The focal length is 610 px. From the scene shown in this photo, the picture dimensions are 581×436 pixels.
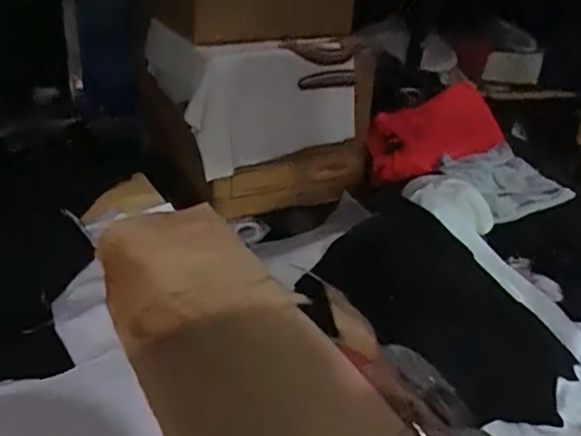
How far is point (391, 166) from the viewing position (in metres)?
1.264

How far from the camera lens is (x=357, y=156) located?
4.160 ft

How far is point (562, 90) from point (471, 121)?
938 mm

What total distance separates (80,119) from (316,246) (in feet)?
1.827

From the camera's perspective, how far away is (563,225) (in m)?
1.221

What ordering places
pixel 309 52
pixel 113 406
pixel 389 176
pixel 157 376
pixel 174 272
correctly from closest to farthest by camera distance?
pixel 157 376 → pixel 174 272 → pixel 113 406 → pixel 309 52 → pixel 389 176

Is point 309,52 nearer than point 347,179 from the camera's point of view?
Yes

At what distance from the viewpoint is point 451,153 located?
52.38 inches

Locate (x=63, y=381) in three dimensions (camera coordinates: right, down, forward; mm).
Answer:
(-280, 202, 749)

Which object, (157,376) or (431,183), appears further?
(431,183)

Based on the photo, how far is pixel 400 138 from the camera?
128.5 centimetres

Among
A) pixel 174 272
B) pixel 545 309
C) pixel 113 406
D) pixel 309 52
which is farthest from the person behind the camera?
pixel 309 52

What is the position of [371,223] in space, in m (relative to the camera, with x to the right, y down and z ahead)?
(0.139, 0.010, 1.041)

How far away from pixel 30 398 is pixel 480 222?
785 mm

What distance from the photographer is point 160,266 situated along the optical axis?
156 mm

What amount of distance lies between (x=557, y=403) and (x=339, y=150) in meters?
0.611

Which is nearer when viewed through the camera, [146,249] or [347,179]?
[146,249]

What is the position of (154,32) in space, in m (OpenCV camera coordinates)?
(-0.231, -0.315, 1.027)

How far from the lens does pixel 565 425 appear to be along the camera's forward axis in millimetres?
827

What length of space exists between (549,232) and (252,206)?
0.599 meters

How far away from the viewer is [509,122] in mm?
2140

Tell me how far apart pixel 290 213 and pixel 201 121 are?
0.309 m

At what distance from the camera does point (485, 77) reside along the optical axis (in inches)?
75.12
